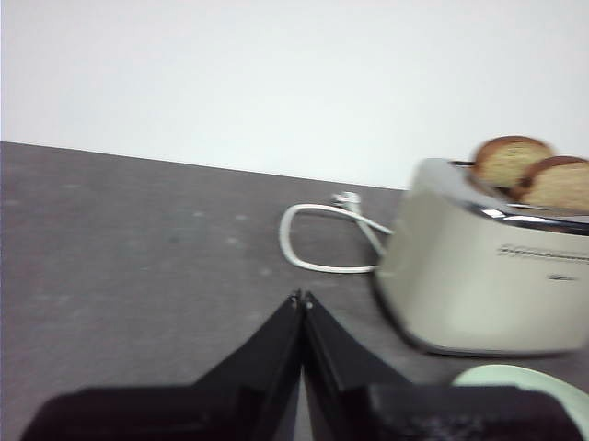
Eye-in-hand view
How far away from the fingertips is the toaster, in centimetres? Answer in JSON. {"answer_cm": 31.6}
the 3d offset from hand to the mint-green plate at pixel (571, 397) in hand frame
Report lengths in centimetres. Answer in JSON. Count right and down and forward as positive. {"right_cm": 26.4, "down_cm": 23.3, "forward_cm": 20.6}
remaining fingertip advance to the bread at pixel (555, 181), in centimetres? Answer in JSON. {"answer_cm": 27.7}
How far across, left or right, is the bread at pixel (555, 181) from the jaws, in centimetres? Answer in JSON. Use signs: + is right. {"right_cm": 24.4}
